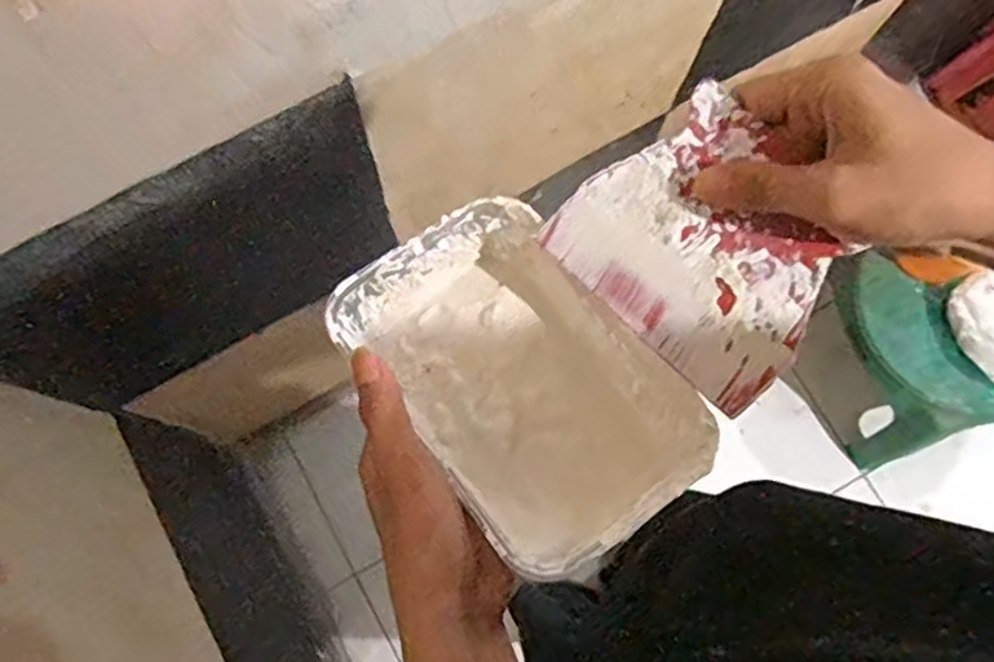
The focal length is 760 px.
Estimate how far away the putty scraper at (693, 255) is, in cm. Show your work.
Endpoints: (592, 175), (794, 362)
True size ≈ 12.7 cm
Apparent size = √((794 − 592)² + (362 − 175)²) = 275 px
Distance = focal length × true size ÷ apparent size = 760 × 12.7 ÷ 275 = 35.1 cm
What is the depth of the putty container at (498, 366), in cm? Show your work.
Endpoints: (411, 239), (639, 527)
True size ≈ 17.9 cm
Apparent size = √((639 − 411)² + (527 − 239)²) = 367 px
Distance = focal length × true size ÷ apparent size = 760 × 17.9 ÷ 367 = 37.1 cm
